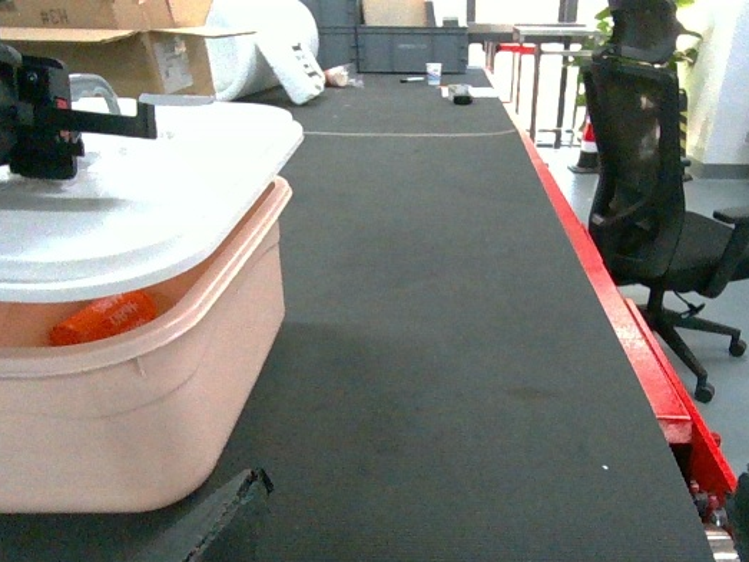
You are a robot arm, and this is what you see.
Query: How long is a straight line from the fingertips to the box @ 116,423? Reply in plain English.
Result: roughly 278 millimetres
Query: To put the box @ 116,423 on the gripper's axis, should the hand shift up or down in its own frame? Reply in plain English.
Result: It's down in the gripper's frame.
